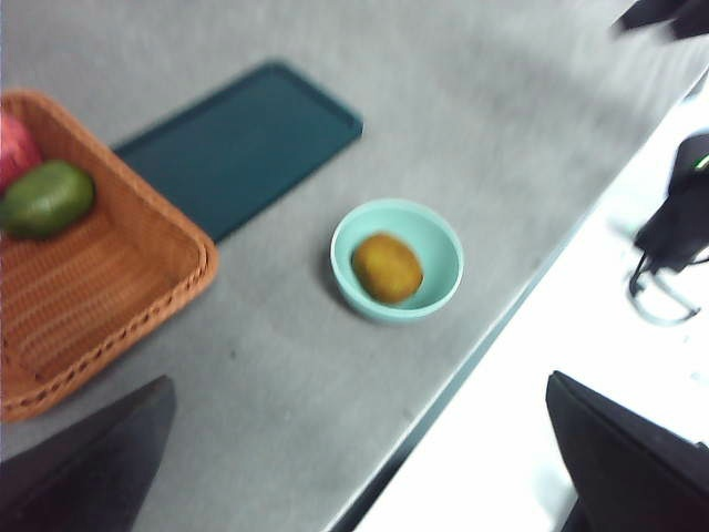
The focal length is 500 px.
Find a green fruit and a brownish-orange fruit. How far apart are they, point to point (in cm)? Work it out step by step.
Green fruit: pixel (52, 194), depth: about 43.2 cm
Brownish-orange fruit: pixel (388, 268), depth: about 45.7 cm
Gap in the image plane: about 29.5 cm
Depth gap = 45.7 - 43.2 = 2.5 cm
Straight-line distance = sqrt(gap in the image plane^2 + depth gap^2) = sqrt(29.5^2 + 2.5^2) = 29.6 cm
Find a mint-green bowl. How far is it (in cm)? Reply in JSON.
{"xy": [412, 222], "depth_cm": 49.5}
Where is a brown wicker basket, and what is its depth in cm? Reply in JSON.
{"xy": [84, 293], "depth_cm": 43.9}
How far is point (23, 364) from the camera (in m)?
0.399
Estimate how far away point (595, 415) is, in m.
0.098
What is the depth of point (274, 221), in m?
0.520
